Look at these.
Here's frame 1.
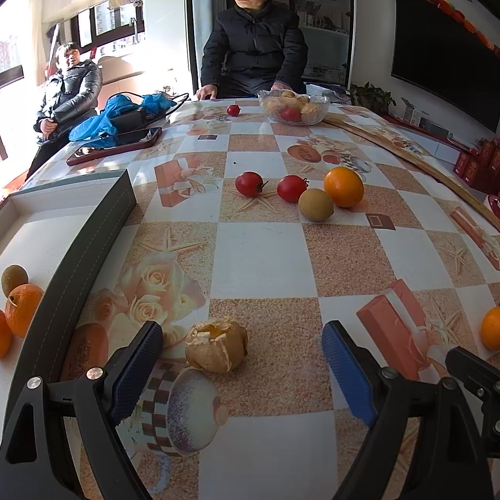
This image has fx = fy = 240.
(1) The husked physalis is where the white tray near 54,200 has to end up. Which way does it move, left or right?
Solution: Right.
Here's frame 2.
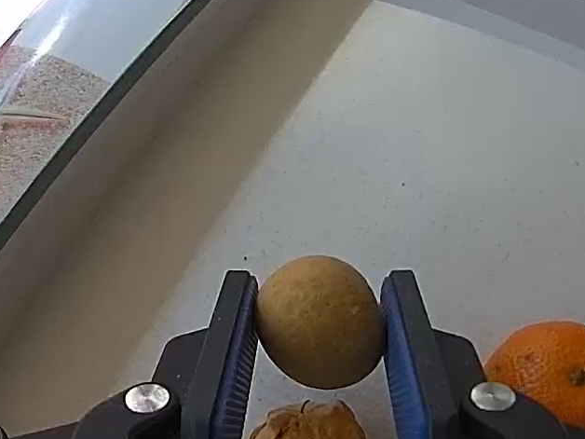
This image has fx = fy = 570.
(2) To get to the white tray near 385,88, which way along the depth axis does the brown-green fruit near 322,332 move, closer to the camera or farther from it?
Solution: Farther.
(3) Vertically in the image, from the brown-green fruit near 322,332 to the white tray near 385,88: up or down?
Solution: Up.
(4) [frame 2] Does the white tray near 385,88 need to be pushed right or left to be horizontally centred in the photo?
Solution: Left.
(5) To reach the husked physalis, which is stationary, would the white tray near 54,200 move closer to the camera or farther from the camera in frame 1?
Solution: Closer.
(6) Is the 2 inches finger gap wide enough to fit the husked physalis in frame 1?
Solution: Yep.
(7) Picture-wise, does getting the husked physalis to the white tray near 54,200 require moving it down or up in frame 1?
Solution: Up.
